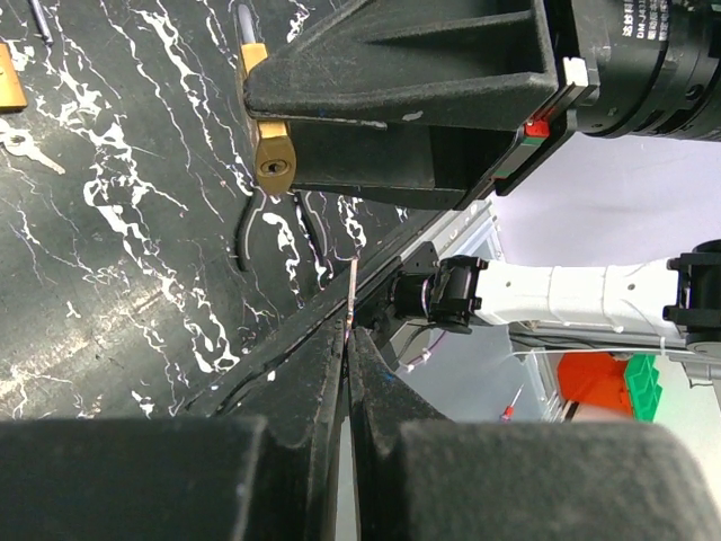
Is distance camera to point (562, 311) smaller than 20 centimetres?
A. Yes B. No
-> B. No
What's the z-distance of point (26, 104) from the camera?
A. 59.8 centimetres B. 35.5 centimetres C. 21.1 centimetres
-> B. 35.5 centimetres
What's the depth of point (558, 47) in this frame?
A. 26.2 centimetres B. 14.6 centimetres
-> B. 14.6 centimetres
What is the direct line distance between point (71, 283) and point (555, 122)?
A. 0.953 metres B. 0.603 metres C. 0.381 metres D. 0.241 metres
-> C. 0.381 metres
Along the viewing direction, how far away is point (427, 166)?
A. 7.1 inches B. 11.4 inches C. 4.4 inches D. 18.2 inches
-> A. 7.1 inches
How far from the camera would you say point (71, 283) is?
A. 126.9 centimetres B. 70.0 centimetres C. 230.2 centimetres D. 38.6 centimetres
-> D. 38.6 centimetres
